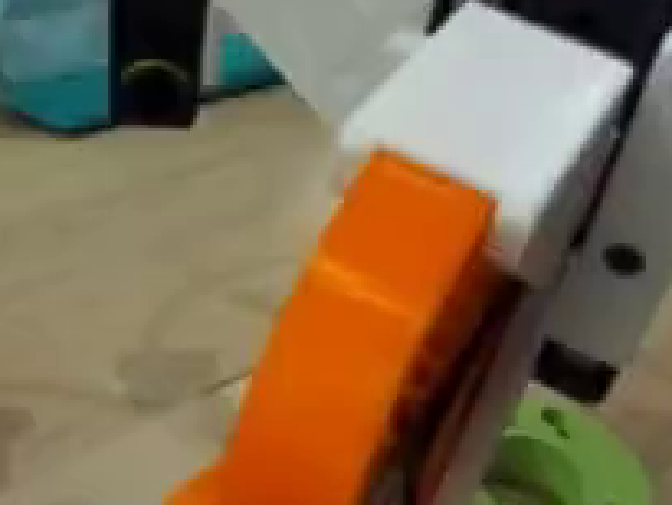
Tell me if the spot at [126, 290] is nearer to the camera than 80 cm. yes
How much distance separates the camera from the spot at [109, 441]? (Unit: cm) I'd estimate 37.3 cm.
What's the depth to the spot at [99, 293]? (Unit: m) 0.442 m, roughly.
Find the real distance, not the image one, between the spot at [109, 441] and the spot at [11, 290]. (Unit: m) About 0.090 m, straight-line.
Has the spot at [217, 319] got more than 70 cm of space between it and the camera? no
